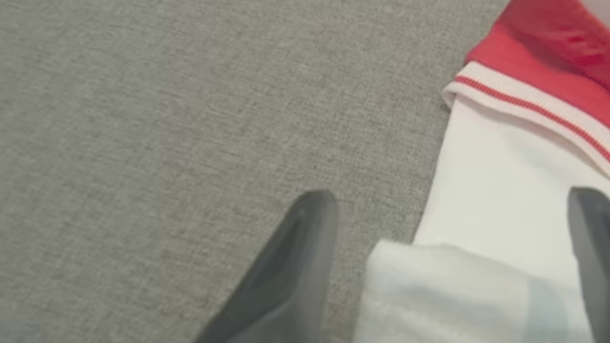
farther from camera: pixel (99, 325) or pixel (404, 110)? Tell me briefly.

My answer is pixel (404, 110).

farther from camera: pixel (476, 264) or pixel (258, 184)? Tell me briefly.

My answer is pixel (258, 184).

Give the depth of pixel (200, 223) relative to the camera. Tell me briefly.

Depth: 16.0 cm.

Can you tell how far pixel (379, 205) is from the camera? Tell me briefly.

Around 16.0 cm.

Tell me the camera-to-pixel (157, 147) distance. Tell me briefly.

The camera is 17.6 cm from pixel (157, 147).

